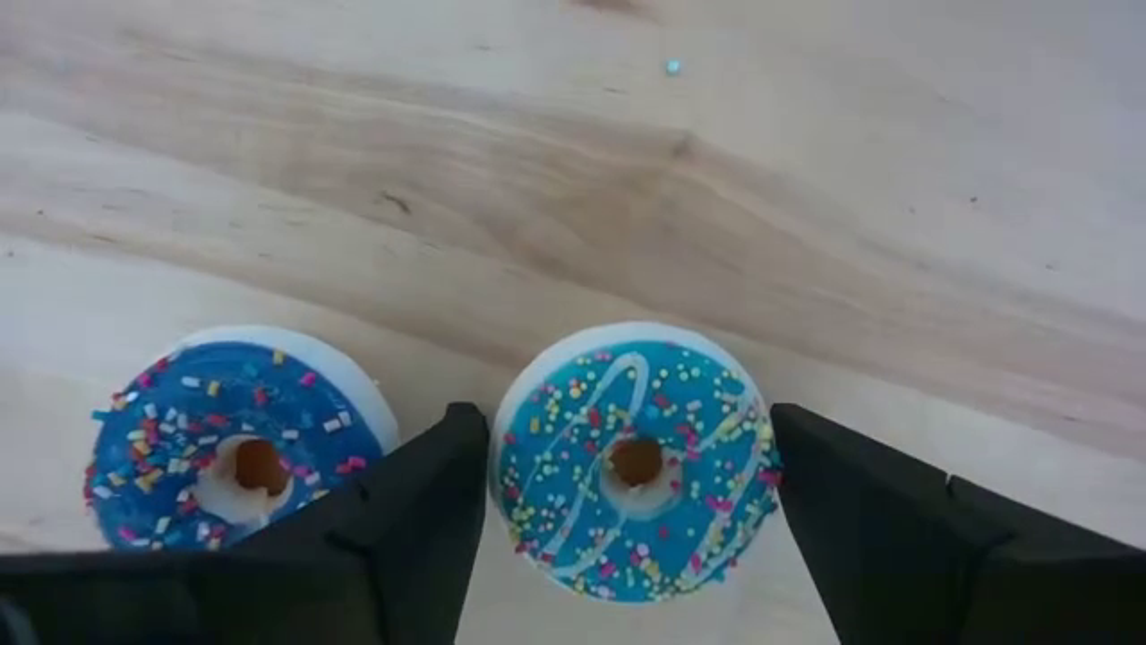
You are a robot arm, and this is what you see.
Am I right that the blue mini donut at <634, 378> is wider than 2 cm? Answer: yes
